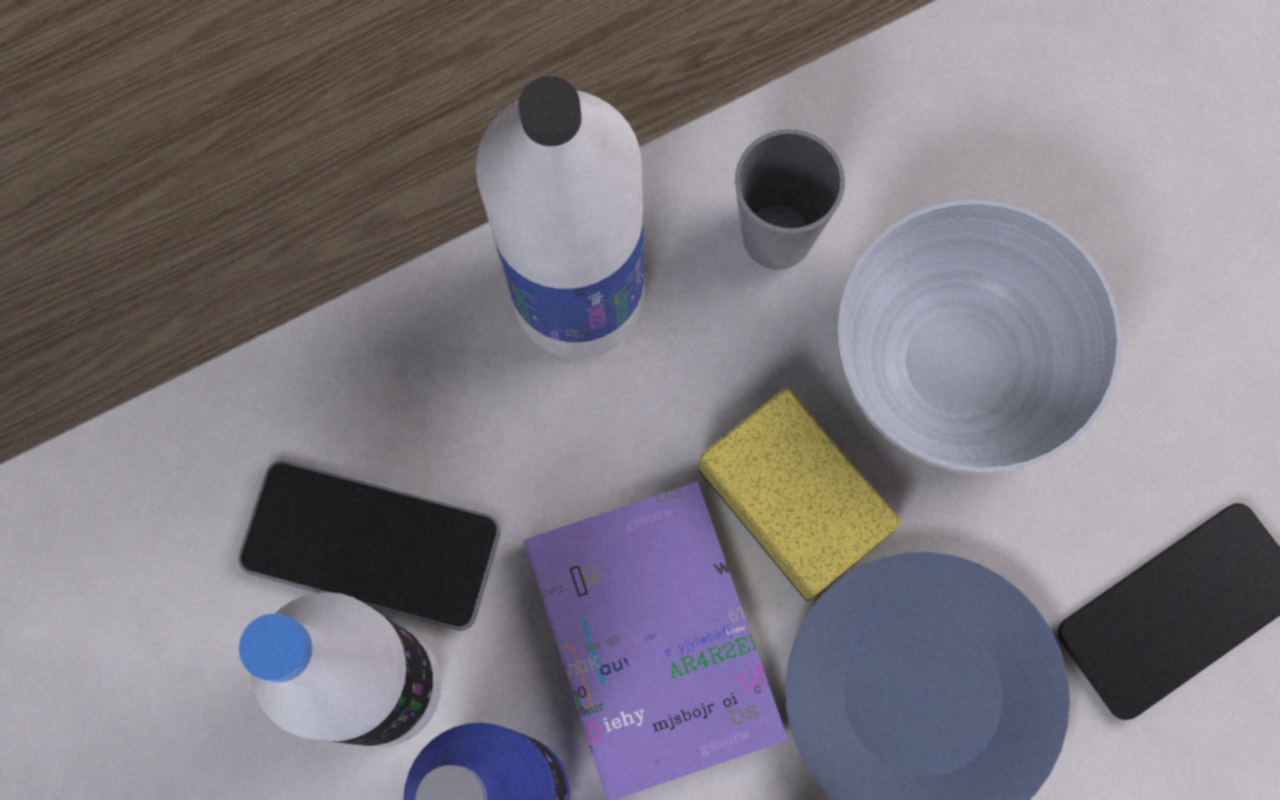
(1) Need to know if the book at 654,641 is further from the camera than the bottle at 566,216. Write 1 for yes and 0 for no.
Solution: 1
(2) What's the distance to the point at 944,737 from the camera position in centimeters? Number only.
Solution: 100.7
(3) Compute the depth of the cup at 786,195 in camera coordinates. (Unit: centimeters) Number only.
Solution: 107.5
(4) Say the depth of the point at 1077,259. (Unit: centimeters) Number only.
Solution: 101.5
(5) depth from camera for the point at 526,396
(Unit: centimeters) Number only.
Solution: 106.4
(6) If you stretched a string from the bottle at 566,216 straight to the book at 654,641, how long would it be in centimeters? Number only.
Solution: 30.7
